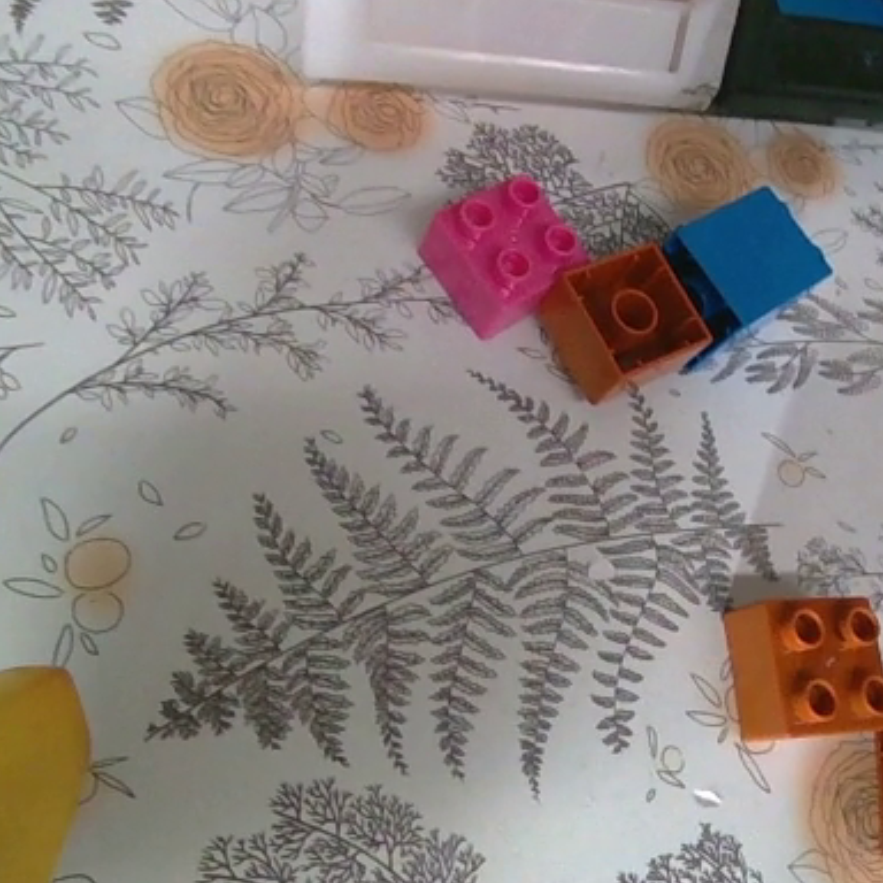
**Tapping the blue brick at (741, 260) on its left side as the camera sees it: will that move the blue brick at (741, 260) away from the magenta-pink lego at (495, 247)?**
yes

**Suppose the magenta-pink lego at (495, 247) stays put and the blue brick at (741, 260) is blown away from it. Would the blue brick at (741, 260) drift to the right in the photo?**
yes

